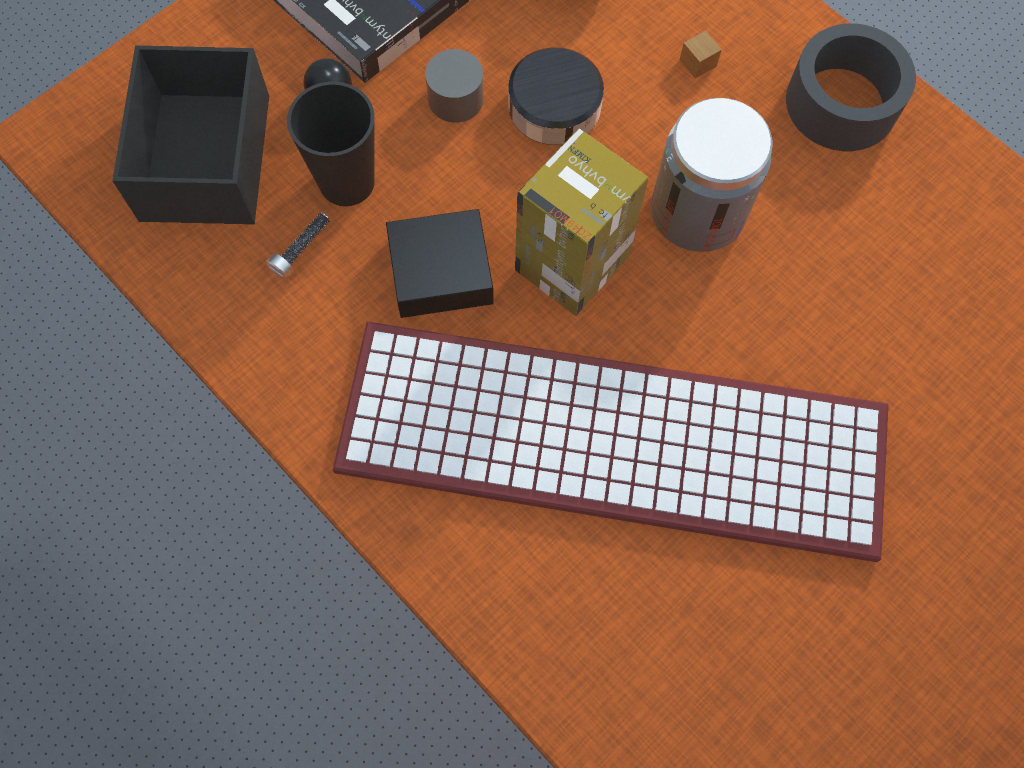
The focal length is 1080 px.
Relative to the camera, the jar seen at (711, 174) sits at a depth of 83.3 centimetres.
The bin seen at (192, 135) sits 97.1 centimetres from the camera.
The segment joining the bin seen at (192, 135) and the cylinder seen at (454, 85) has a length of 24.1 centimetres.
